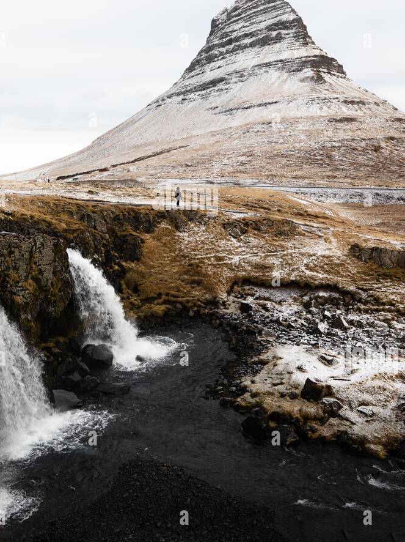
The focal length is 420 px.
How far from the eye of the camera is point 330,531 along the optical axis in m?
16.4

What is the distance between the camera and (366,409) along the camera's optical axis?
74.0 ft

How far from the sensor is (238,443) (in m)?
21.0

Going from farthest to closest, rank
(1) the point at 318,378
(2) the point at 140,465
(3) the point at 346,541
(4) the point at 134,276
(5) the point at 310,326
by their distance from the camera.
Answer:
(4) the point at 134,276 → (5) the point at 310,326 → (1) the point at 318,378 → (2) the point at 140,465 → (3) the point at 346,541

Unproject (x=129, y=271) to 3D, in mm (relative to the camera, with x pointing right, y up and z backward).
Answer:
(-6768, 12, -38796)

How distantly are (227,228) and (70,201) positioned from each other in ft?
57.1

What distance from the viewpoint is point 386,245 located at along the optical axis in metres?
43.7

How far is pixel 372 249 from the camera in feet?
135

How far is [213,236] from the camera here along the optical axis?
45559 millimetres

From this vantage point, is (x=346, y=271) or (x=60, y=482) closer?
(x=60, y=482)

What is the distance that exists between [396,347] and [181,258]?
2057 centimetres

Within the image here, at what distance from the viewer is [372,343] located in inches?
1180

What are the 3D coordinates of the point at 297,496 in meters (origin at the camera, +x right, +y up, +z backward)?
(3.77, -8.89, -17.95)

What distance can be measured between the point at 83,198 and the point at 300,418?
128ft

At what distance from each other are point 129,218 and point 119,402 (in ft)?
76.4

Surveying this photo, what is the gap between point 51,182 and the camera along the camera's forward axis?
7462 centimetres

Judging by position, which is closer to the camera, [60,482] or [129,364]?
[60,482]

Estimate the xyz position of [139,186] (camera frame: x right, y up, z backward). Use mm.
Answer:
(-11007, 14753, -71587)

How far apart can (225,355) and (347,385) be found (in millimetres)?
8319

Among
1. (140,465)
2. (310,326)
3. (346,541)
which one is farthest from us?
(310,326)

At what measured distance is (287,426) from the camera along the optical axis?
2166cm

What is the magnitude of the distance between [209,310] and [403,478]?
19.1 m

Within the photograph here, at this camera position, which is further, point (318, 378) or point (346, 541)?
point (318, 378)
